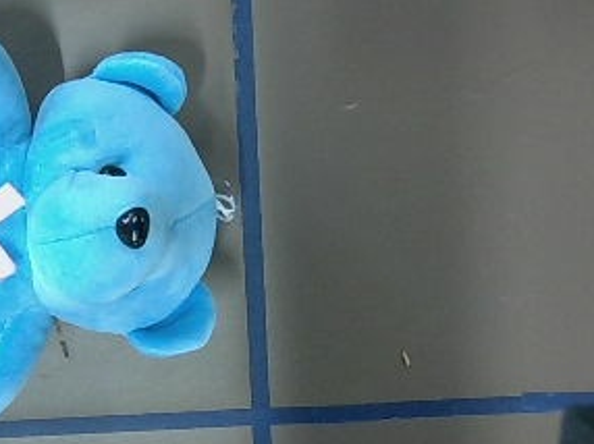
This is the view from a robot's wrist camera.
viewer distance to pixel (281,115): 47.3 cm
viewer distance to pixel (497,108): 48.2 cm
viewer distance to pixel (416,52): 47.3 cm
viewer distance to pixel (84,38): 45.7 cm
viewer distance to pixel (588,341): 50.8 cm
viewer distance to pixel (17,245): 41.9 cm
